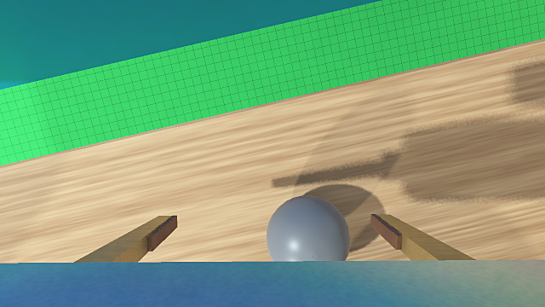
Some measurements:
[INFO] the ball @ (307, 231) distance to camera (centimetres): 16.5
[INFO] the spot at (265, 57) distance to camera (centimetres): 92.6
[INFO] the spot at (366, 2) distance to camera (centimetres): 90.7
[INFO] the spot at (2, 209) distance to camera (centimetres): 21.4
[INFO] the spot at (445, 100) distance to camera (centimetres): 21.3
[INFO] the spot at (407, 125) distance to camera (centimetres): 21.4
